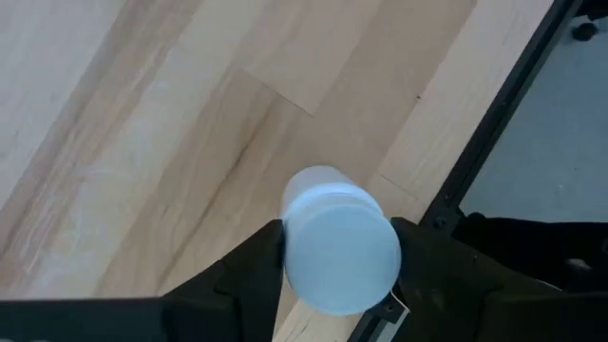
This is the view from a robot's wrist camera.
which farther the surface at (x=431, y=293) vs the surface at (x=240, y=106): The surface at (x=240, y=106).
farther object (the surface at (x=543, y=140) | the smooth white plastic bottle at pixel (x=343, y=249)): The surface at (x=543, y=140).
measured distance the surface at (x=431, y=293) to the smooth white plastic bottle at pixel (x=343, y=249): 1.0 inches.
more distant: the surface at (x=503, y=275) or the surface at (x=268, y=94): The surface at (x=268, y=94).
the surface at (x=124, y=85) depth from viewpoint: 5.1 inches.
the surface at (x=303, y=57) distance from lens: 5.8 inches.
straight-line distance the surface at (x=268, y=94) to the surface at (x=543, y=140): 7.1 inches.
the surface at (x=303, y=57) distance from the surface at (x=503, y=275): 4.8 inches.
